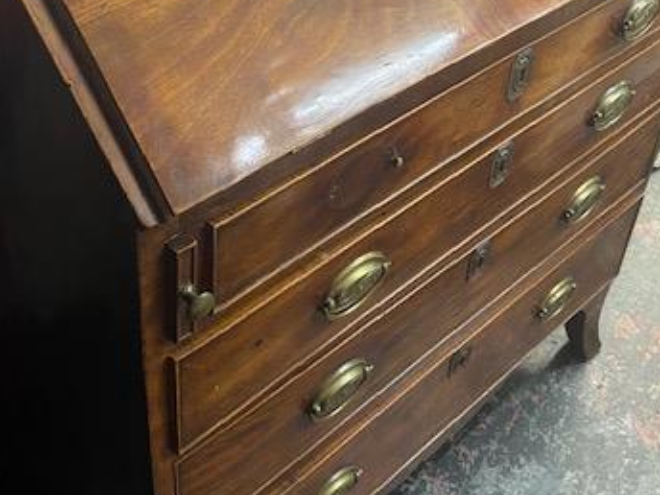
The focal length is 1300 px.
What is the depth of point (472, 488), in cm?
209.1
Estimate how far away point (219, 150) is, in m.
1.211
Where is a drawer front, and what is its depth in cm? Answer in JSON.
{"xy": [405, 246], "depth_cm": 152.1}
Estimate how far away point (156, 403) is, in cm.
131.3
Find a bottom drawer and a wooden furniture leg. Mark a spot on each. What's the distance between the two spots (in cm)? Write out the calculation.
Bottom drawer: at (388, 440), depth ≈ 176.4 cm
Wooden furniture leg: at (586, 329), depth ≈ 226.2 cm
Gap in the image plane ≈ 38.6 cm
Depth gap = 226.2 − 176.4 = 49.8 cm
Distance = √(gap in the image plane² + depth gap²) = √(38.6² + 49.8²) = 63.0 cm
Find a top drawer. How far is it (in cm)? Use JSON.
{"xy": [440, 131], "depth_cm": 144.5}
